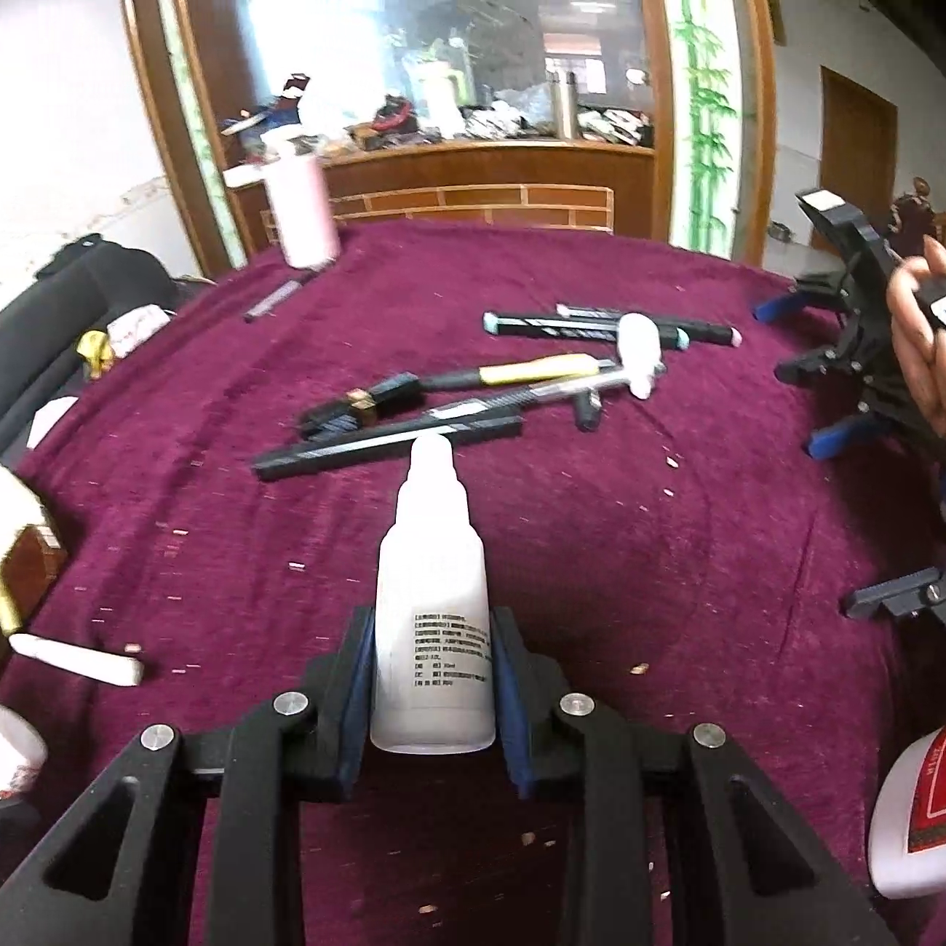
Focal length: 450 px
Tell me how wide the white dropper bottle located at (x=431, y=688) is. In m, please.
roughly 0.028 metres

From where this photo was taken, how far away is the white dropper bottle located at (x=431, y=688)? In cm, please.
It's 9.3 centimetres away.

